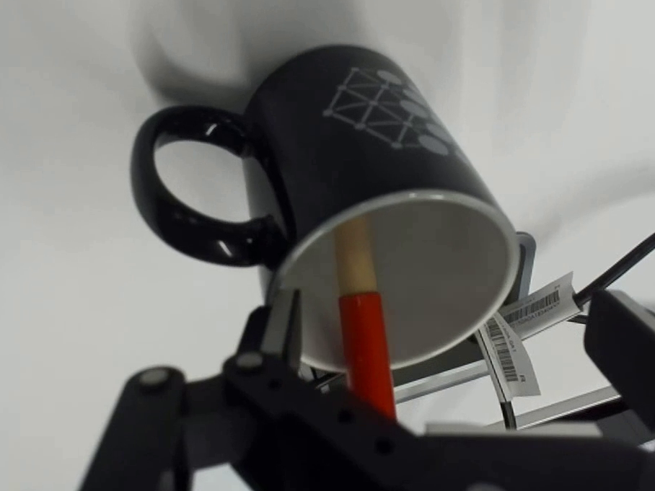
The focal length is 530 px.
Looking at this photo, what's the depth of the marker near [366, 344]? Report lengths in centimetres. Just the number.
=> 17.7
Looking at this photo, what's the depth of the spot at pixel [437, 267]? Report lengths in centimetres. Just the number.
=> 20.5
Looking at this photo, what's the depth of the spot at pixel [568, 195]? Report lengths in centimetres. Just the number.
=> 30.5
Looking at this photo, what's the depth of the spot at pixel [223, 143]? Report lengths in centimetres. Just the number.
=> 20.3
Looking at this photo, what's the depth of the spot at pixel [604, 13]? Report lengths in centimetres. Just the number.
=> 22.9
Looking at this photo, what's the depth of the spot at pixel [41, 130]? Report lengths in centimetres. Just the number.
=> 20.9
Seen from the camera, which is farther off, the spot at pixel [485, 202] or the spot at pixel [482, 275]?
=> spot at pixel [482, 275]
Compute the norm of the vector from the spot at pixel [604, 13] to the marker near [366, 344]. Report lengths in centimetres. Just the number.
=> 18.1
